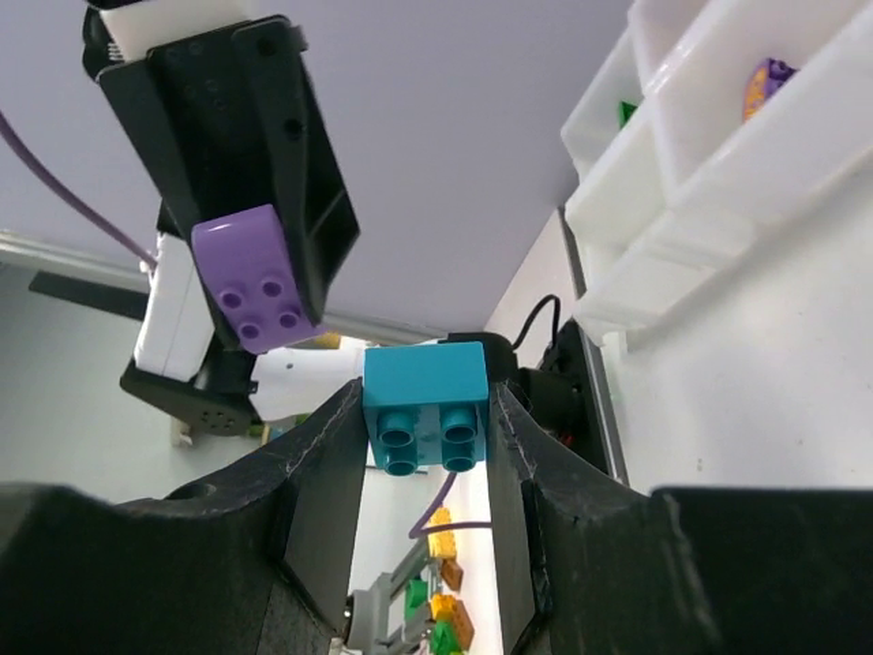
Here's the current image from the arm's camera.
> Suppose a depth sensor read the cyan brick @ 426,404 as exactly as far away as the purple brick @ 257,294, and the reading for the purple brick @ 257,294 was accurate. Was the reading for the cyan brick @ 426,404 too low or too high?
Too high
> To slide the cyan brick @ 426,404 horizontally in the image until it touches the purple brick @ 257,294, which way does the cyan brick @ 426,404 move, left or right?
Left
> Would shoving the purple brick @ 257,294 rightward bring it closer to the middle of the picture?
Yes
